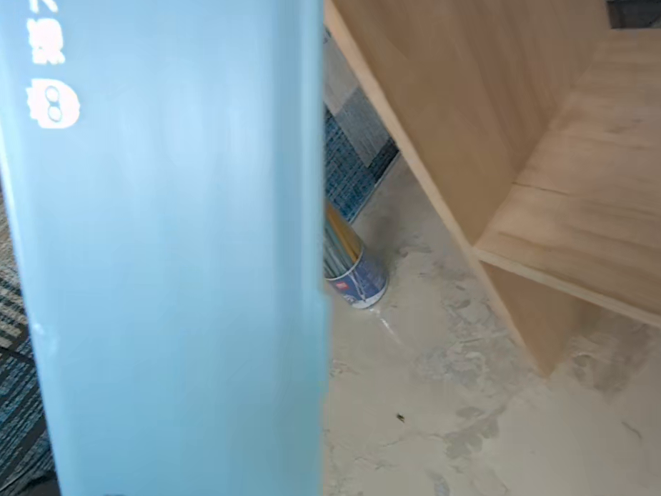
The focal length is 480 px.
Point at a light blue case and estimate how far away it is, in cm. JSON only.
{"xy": [151, 38], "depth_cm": 10.1}
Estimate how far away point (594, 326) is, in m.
0.476
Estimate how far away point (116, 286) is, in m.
0.124
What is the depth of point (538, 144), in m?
0.344
